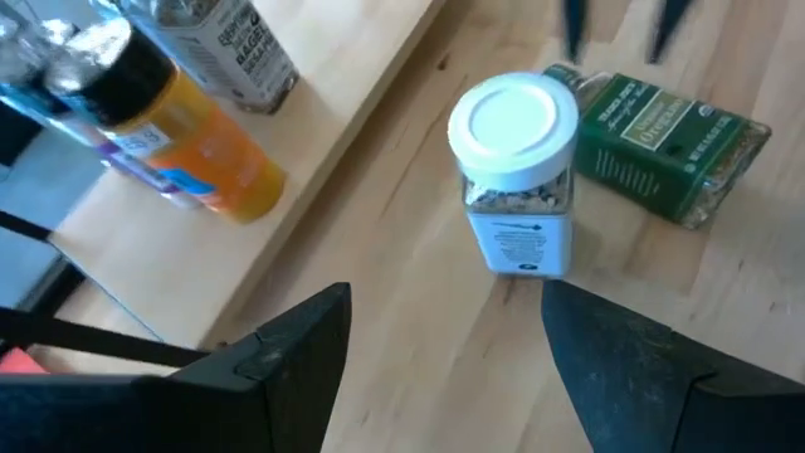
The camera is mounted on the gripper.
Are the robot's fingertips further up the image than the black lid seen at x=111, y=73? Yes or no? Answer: No.
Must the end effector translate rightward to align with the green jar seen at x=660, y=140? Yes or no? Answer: Yes.
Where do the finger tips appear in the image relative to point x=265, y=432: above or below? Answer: The finger tips appear above point x=265, y=432 in the image.
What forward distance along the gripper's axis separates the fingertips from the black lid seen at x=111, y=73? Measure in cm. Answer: It's 7.4 centimeters.
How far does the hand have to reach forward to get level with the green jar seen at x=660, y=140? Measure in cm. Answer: Roughly 9.4 centimeters ahead of the tips.
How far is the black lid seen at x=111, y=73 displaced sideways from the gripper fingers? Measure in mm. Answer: My estimate is 127 millimeters left.
